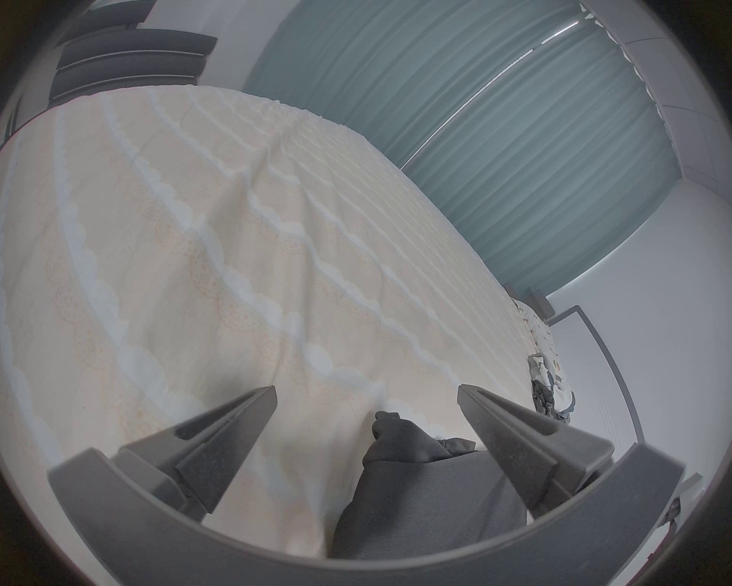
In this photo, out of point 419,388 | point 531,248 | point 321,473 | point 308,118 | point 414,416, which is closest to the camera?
point 321,473

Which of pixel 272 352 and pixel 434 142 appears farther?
pixel 434 142

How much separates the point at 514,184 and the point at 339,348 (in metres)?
1.66

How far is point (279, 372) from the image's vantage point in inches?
4.09

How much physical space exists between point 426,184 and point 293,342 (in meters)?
1.52

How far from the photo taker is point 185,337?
7.7cm

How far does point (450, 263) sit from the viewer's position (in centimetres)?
50.4

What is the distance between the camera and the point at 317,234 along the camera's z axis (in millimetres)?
195

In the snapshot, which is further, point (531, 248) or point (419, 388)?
point (531, 248)

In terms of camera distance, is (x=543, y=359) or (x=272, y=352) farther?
(x=543, y=359)

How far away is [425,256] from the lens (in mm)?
385

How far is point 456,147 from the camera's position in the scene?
1087mm

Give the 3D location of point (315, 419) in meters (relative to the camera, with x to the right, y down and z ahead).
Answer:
(-0.029, 0.074, 0.102)

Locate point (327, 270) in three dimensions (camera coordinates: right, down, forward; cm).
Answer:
(-3.5, -2.1, 17.8)

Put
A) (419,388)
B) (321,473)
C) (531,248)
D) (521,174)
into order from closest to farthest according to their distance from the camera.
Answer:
(321,473) < (419,388) < (521,174) < (531,248)

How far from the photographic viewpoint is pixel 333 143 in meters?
0.47

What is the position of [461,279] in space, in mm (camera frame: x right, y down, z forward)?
(260, -36, 499)

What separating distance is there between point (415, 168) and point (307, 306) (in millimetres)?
1486

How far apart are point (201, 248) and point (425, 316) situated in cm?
24.4

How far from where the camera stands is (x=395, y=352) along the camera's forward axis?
0.586 feet

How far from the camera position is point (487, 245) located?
1414 millimetres

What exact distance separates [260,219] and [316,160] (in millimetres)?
239

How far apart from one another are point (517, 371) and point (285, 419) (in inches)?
23.72
